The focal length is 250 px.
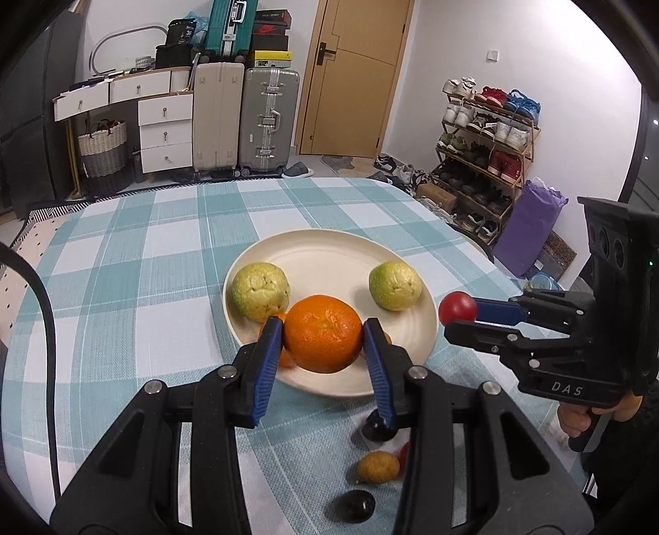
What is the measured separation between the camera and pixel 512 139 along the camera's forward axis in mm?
1187

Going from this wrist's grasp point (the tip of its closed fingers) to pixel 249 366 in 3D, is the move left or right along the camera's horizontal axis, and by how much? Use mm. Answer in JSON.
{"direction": "left", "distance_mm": 25}

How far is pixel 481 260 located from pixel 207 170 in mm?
1778

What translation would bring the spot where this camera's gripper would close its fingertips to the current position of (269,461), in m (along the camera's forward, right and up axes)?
(0.009, -0.039, -0.116)

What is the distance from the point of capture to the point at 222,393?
0.210 ft

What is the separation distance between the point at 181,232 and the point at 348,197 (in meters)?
0.335

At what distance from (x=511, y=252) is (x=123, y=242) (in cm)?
195.8

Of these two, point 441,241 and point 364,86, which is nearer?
point 441,241

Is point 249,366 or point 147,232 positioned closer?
point 249,366

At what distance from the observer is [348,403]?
0.625 ft

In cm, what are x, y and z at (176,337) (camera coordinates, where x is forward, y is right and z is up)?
(20.6, -14.1, -7.7)

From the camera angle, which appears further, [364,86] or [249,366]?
[364,86]

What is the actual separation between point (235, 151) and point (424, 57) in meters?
2.129

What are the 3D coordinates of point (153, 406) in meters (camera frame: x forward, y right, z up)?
(0.053, -0.051, -0.044)

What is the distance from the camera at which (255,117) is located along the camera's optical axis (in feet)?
4.837

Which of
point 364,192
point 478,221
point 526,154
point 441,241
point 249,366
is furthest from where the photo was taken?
point 478,221

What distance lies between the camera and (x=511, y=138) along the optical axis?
1190 millimetres

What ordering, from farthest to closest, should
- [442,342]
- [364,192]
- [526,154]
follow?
[526,154] → [364,192] → [442,342]

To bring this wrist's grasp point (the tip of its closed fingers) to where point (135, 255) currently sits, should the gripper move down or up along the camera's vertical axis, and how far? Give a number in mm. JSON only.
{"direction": "up", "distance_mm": 38}

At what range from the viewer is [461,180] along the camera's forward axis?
1707 millimetres

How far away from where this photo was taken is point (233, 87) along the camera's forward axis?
1.288m

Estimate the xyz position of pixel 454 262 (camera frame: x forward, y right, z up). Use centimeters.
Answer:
(39.5, 22.8, -0.8)

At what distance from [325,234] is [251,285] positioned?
0.155 metres

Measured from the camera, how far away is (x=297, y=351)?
0.121 m

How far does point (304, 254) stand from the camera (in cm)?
32.5

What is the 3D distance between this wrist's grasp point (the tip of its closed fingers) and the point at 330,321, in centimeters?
1.1

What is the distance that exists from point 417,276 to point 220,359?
214 millimetres
